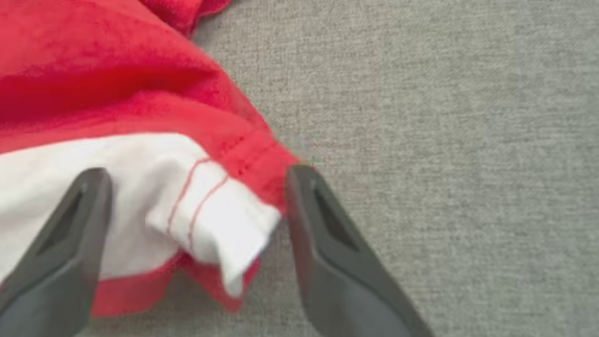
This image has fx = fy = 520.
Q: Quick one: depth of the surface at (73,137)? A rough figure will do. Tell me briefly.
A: The z-distance from the camera to the surface at (73,137) is 13cm.
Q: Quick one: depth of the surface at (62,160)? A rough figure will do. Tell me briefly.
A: The z-distance from the camera to the surface at (62,160) is 11cm.
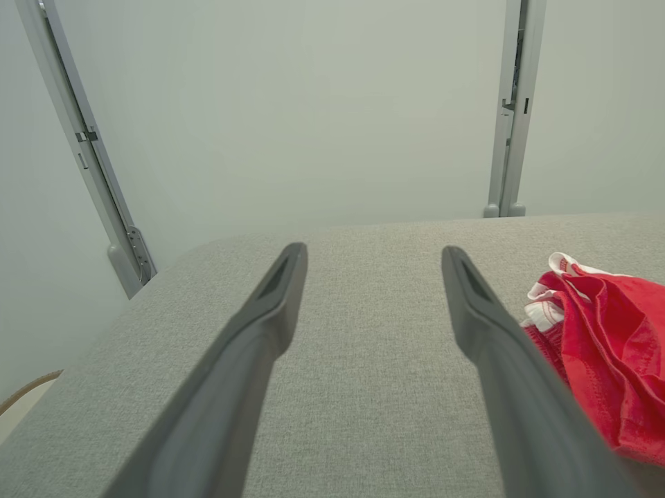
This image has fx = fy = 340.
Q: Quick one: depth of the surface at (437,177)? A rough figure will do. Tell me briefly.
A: The z-distance from the camera to the surface at (437,177) is 84cm.
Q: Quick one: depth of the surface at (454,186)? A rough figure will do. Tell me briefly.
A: The z-distance from the camera to the surface at (454,186) is 85cm.
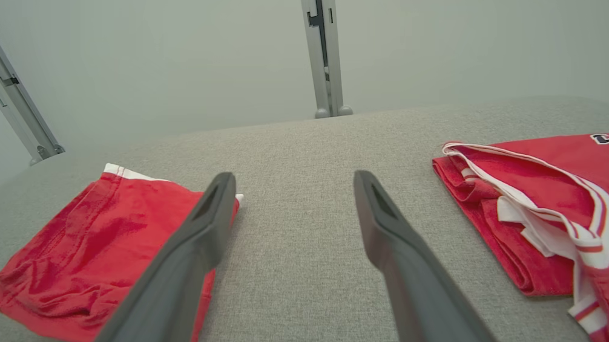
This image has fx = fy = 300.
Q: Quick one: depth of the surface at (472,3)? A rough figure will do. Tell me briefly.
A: The z-distance from the camera to the surface at (472,3) is 69cm.
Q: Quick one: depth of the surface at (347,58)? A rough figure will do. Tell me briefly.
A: The z-distance from the camera to the surface at (347,58) is 79cm.
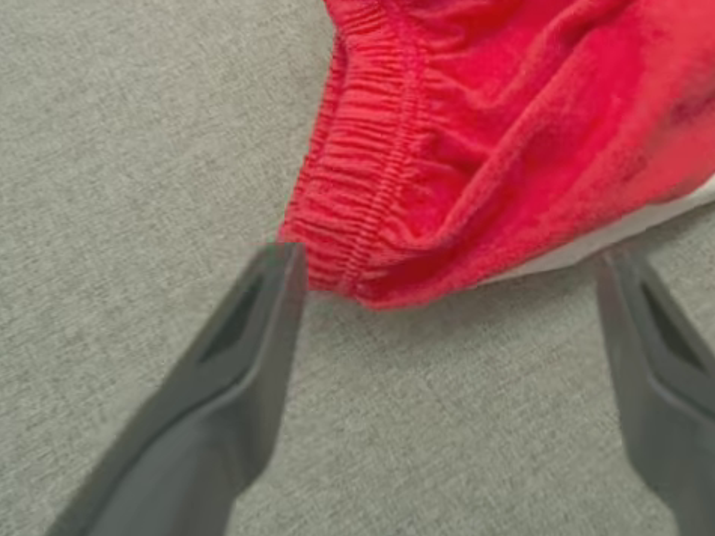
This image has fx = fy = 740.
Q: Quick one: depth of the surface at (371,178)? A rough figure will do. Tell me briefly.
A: The z-distance from the camera to the surface at (371,178) is 16cm.
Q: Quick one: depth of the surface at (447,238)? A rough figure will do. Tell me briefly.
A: The z-distance from the camera to the surface at (447,238) is 15cm.
